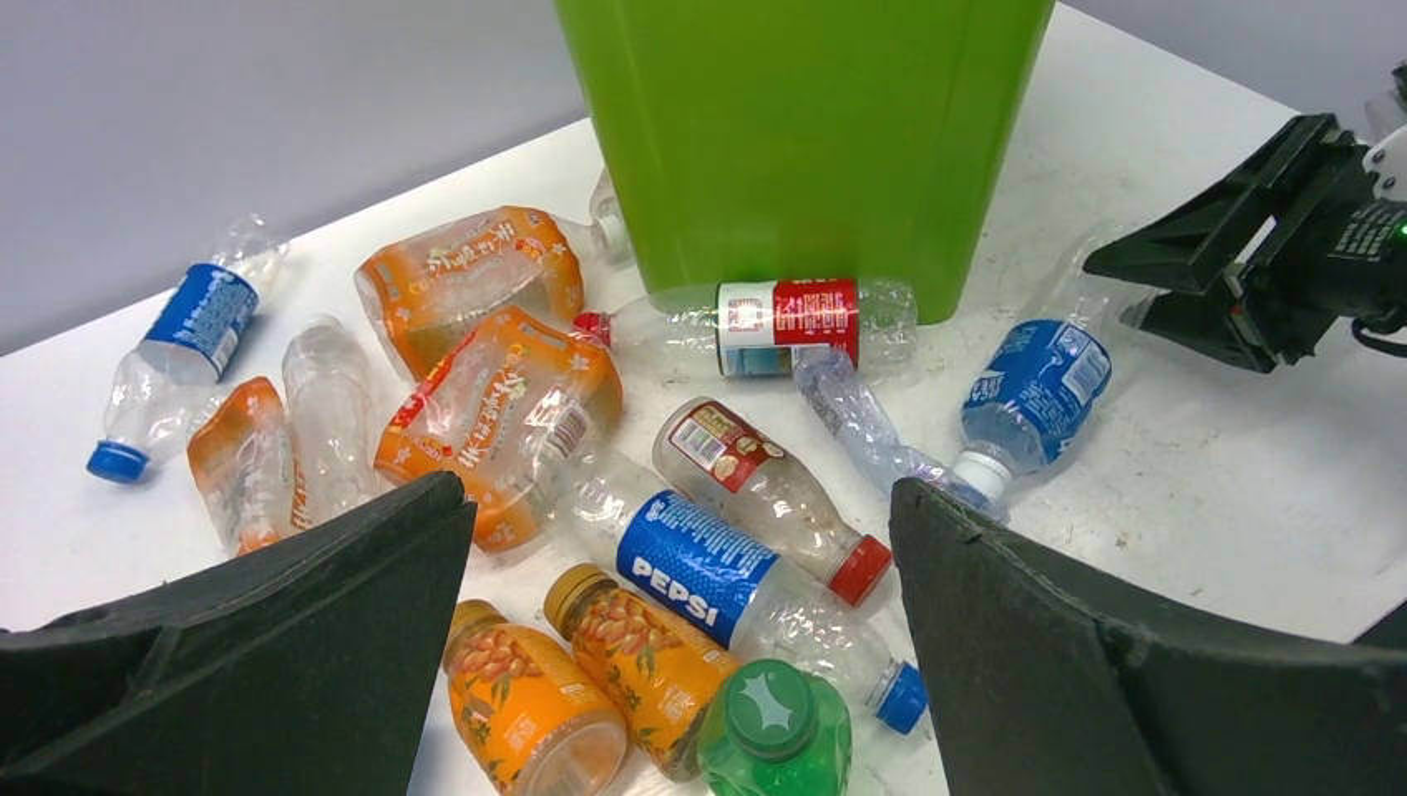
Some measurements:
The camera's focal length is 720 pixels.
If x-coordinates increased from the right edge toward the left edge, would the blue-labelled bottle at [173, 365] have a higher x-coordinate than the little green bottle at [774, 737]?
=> Yes.
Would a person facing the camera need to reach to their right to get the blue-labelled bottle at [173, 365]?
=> Yes.
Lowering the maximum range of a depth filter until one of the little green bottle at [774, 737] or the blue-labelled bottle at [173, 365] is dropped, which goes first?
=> The blue-labelled bottle.
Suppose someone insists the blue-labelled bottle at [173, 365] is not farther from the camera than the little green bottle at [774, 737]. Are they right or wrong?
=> Wrong.
